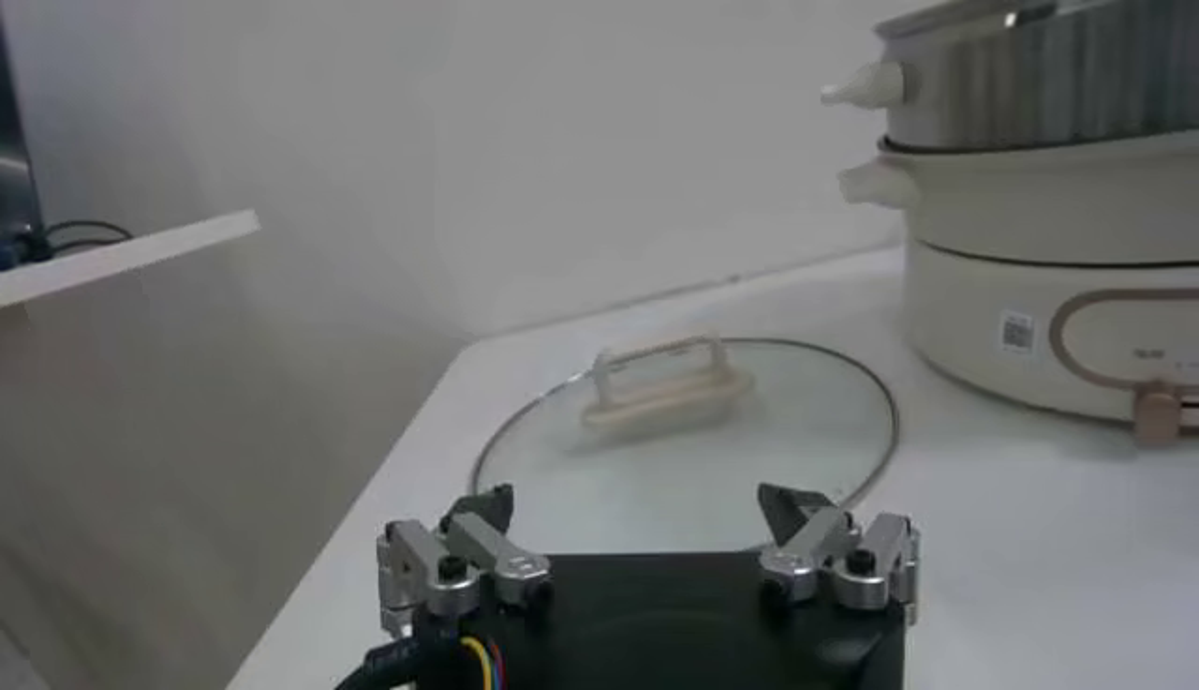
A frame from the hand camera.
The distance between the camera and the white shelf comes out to 0.34 metres.
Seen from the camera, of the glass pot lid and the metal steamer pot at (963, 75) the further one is the glass pot lid.
